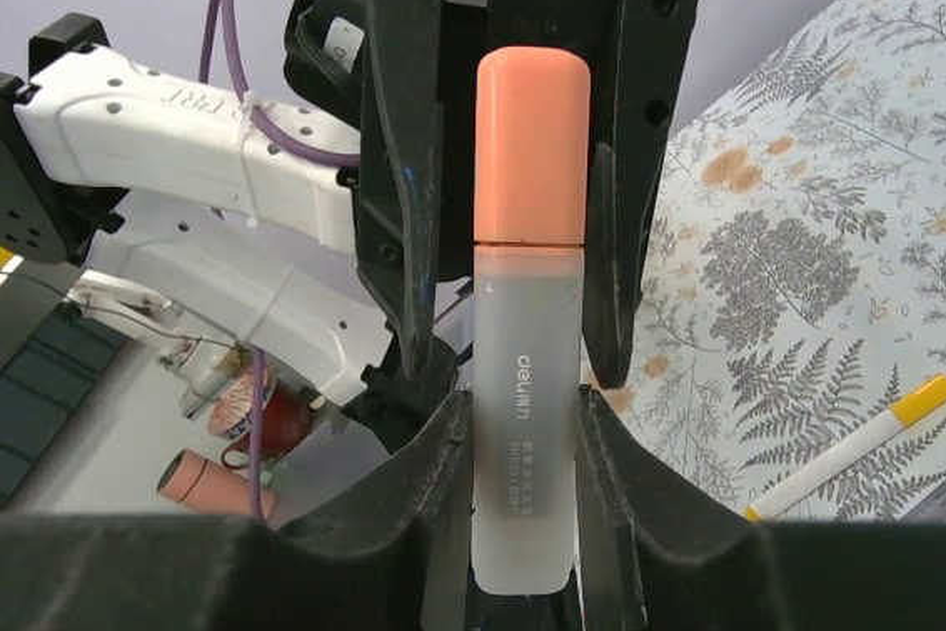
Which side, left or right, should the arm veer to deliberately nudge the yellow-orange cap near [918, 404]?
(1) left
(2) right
(2)
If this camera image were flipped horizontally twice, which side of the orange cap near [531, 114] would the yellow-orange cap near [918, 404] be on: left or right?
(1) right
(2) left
(1)
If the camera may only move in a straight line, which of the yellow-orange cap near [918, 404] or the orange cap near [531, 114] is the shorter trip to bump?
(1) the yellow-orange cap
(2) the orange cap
(2)
